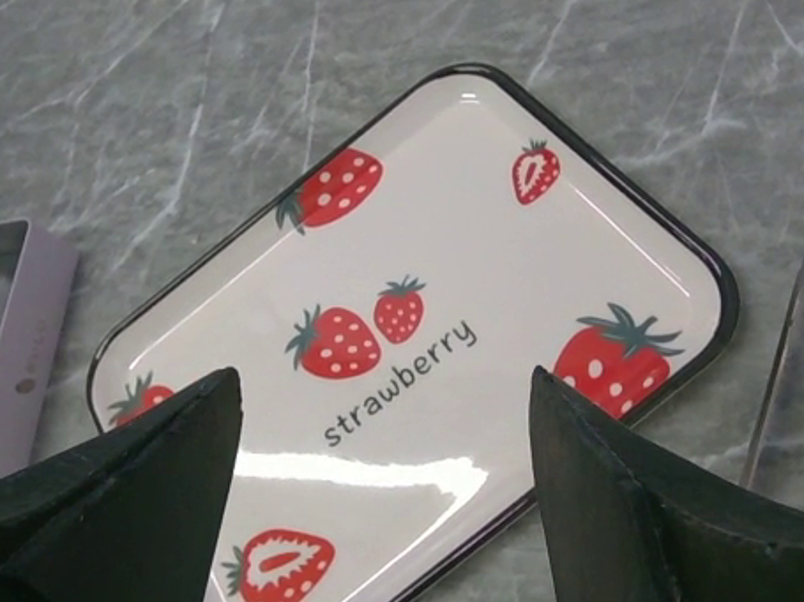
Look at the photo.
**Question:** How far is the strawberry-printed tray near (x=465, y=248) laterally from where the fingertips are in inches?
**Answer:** Right: 1.6 inches

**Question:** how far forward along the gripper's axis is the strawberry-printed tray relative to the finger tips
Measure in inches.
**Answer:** Approx. 8.7 inches

